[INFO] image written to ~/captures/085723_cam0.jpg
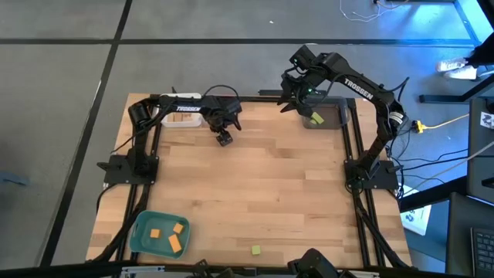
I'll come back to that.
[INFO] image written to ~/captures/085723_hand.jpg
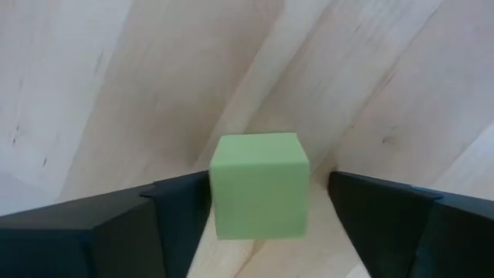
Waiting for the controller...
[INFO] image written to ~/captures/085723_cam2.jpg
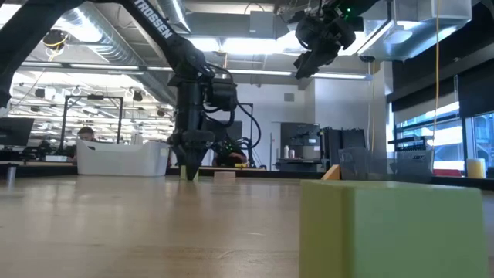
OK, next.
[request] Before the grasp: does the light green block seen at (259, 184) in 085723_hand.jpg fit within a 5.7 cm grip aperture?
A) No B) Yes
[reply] B
